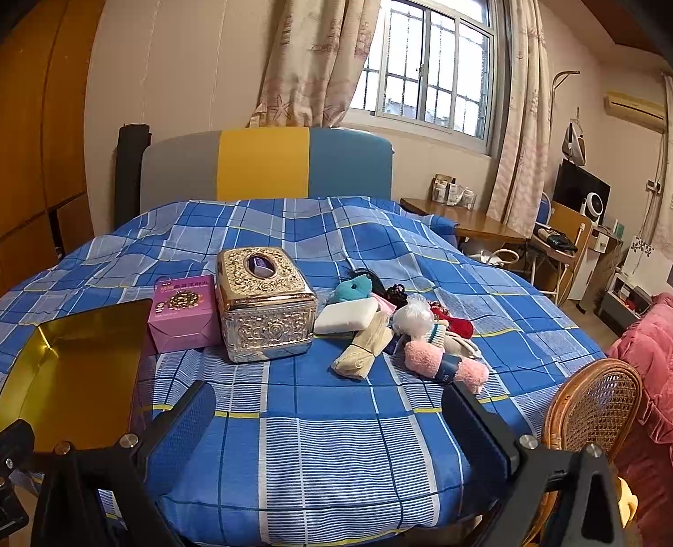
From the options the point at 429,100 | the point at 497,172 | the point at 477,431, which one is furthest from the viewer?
the point at 497,172

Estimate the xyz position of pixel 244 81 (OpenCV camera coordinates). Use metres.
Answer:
(-0.443, -0.975, 1.080)

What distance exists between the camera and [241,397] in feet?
0.96

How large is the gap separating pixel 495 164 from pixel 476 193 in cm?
26.9

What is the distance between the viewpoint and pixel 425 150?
4.833 ft

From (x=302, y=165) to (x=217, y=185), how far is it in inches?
14.37

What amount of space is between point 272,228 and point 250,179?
1.152ft

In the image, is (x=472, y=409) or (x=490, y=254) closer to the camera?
(x=472, y=409)

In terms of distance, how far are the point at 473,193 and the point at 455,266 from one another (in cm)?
108.3

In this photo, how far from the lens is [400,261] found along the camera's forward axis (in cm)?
71.9

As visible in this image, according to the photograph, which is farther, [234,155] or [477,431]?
[234,155]

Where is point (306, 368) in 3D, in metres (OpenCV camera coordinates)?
(-0.041, 0.129, 0.358)

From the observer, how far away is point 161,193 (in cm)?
99.4

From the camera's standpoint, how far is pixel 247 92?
1110 millimetres

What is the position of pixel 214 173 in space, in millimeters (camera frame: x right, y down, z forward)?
(-502, -429, 1024)

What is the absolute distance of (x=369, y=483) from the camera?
212 millimetres

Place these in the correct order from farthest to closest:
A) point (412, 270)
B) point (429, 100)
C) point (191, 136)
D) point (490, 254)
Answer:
point (429, 100) → point (490, 254) → point (191, 136) → point (412, 270)

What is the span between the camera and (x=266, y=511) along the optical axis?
0.575 feet

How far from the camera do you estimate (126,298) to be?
45.0cm

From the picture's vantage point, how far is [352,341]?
0.39 m

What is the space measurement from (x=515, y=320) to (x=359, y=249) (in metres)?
0.46

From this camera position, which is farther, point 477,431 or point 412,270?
point 412,270

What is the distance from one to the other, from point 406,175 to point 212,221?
45.56 inches
